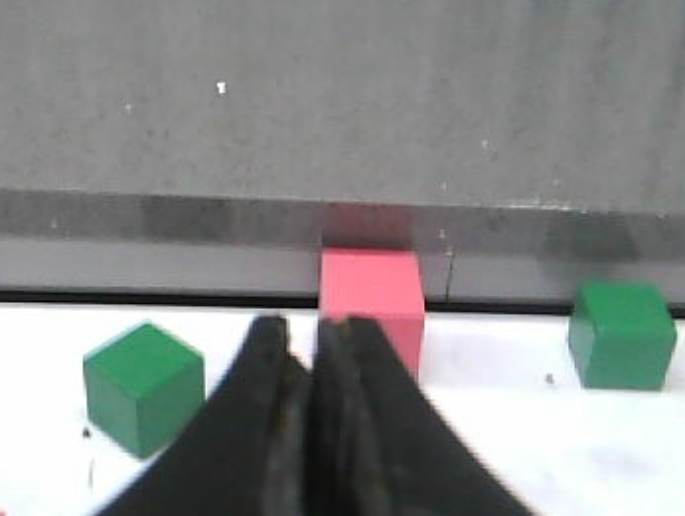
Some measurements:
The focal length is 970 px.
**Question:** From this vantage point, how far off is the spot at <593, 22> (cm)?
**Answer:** around 86.7 cm

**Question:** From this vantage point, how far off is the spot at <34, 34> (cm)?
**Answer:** around 77.1 cm

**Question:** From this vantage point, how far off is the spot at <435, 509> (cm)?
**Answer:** around 7.8 cm

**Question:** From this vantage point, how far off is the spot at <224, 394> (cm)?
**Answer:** around 10.0 cm

